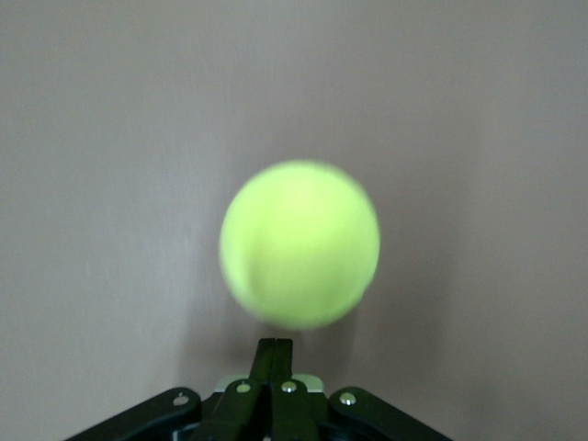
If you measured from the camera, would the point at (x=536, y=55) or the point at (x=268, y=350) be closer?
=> the point at (x=268, y=350)
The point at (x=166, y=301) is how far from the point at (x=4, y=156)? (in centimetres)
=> around 10 centimetres
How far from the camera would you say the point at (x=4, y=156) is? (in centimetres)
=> around 16 centimetres
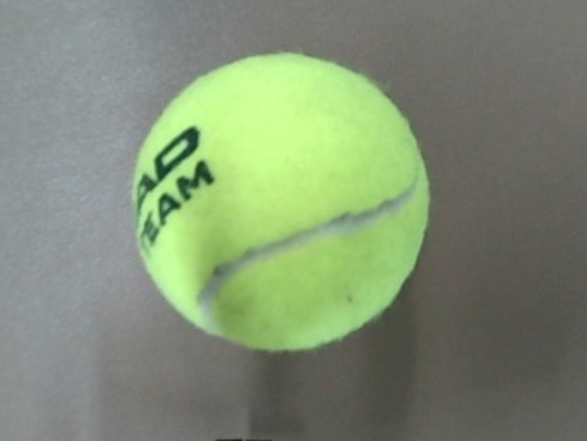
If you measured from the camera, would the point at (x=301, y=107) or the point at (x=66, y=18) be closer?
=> the point at (x=301, y=107)
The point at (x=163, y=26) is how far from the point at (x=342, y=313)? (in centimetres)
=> around 9 centimetres
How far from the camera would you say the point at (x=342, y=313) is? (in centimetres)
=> around 14 centimetres
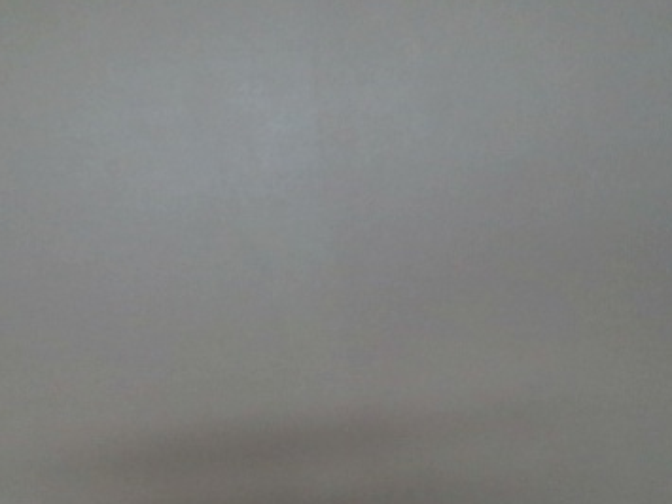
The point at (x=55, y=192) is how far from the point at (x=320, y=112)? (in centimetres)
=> around 23 centimetres
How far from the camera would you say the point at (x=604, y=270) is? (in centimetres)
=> around 64 centimetres
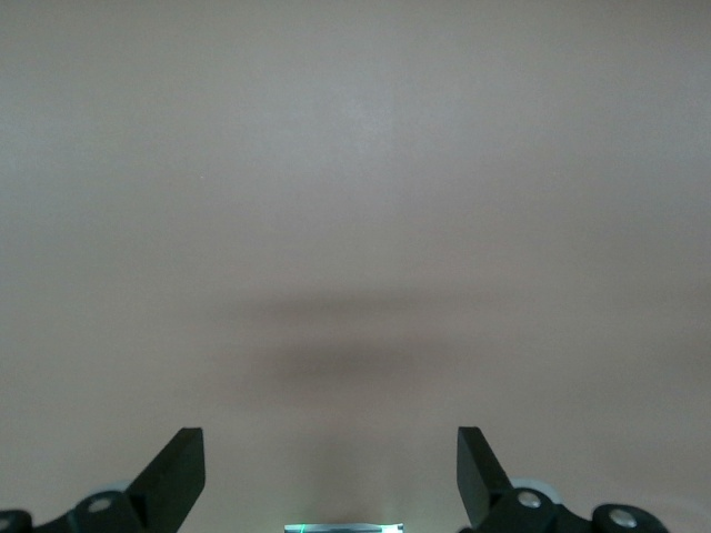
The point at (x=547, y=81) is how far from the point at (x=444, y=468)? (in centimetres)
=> around 59 centimetres
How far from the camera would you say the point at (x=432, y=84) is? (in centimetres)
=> around 57 centimetres
